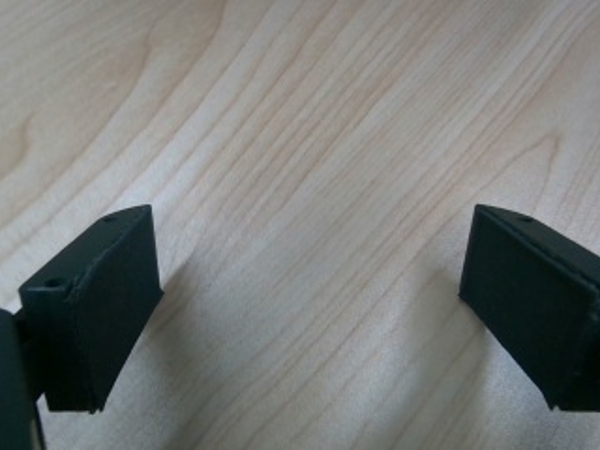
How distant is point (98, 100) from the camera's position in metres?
0.131

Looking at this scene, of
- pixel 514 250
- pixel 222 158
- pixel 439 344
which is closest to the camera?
pixel 514 250

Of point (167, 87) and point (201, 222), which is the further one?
point (167, 87)

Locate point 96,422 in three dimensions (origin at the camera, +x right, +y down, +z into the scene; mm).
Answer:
(-47, 45, 90)

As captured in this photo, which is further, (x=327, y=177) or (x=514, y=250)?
(x=327, y=177)

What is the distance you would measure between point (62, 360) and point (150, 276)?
26mm

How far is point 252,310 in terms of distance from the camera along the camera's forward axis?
0.103 metres

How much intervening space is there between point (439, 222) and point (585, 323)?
5.2cm

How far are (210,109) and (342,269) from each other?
0.067m

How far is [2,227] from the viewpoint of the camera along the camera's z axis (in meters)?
0.111

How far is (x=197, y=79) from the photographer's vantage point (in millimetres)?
135

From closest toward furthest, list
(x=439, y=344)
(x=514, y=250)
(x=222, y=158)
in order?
(x=514, y=250) < (x=439, y=344) < (x=222, y=158)

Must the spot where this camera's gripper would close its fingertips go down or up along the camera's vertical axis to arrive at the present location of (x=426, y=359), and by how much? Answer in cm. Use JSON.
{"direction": "down", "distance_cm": 3.0}

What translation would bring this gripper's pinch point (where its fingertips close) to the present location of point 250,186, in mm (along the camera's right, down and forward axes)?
(-19, -13, 6)

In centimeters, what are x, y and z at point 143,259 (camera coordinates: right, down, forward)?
(-3.2, 0.7, 8.1)

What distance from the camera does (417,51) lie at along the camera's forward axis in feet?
0.468

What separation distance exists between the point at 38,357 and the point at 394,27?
14.7 cm

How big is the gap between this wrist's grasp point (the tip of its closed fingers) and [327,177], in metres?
0.018

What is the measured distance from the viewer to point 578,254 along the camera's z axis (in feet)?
0.233

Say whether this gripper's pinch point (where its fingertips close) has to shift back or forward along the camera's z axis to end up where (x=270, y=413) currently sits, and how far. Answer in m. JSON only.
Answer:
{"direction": "back", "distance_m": 0.020}

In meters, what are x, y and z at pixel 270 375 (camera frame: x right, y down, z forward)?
(-0.007, 0.036, 0.096)

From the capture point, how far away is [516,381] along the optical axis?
0.097 meters

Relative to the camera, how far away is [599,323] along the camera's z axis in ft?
0.209

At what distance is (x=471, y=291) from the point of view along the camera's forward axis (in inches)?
4.00

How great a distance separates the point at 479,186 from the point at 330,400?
0.073 meters

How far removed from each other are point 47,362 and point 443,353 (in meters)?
0.083
